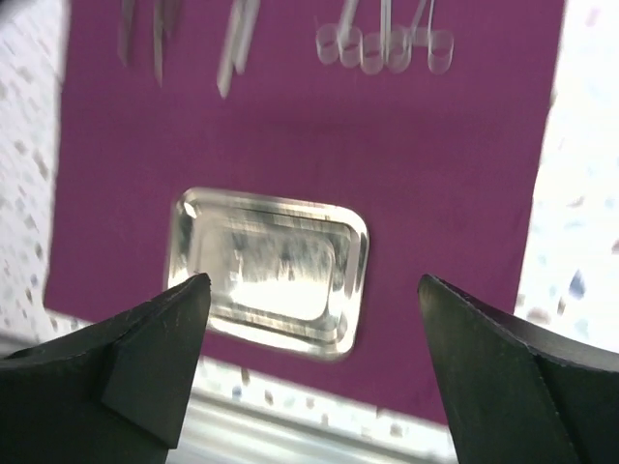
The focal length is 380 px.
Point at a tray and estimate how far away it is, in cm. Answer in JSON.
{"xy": [284, 261], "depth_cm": 42.9}
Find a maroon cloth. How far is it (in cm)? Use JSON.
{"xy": [430, 155], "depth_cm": 37.5}
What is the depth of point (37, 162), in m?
0.55
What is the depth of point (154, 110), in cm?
48.0
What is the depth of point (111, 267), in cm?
51.2
